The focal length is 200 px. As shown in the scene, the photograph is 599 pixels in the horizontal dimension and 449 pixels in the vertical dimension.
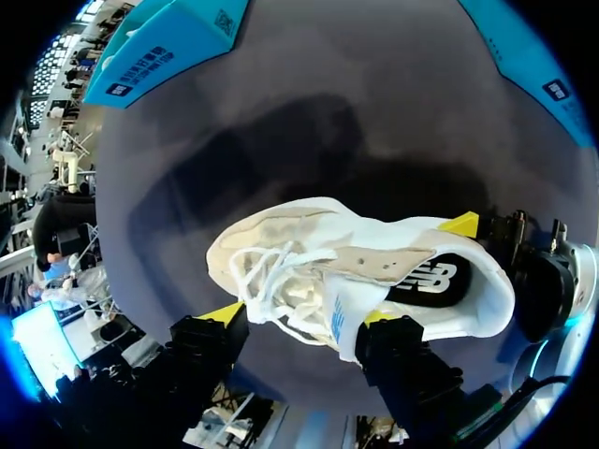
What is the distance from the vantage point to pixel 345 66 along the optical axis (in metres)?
0.166

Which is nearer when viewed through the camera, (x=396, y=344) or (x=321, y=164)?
(x=396, y=344)

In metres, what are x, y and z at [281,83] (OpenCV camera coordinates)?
(-0.020, -0.173, 0.190)

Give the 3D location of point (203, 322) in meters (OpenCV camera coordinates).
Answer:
(-0.047, 0.047, 0.083)

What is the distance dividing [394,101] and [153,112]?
39.8 centimetres

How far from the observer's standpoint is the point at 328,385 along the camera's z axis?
0.254m

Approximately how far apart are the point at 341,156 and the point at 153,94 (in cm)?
39.2

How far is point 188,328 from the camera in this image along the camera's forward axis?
7.5 cm

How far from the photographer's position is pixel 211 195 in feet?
0.794

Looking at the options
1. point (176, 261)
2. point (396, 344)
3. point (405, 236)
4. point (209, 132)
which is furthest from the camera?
point (176, 261)

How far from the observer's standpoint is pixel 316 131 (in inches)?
7.57

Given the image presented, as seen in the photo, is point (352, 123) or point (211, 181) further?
point (211, 181)

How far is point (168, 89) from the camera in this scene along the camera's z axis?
23.5cm

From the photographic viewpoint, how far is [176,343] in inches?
2.59

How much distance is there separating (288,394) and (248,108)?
478 millimetres

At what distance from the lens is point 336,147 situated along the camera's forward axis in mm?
191

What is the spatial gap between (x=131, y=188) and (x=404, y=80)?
0.502 metres

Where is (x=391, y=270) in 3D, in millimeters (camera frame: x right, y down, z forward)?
(52, 23, 99)

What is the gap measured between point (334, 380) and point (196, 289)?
0.893ft

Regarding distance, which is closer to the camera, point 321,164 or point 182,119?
point 321,164

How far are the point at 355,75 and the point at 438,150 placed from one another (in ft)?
0.404

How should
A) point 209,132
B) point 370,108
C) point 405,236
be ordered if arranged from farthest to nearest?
1. point 209,132
2. point 370,108
3. point 405,236

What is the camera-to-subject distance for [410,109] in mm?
159
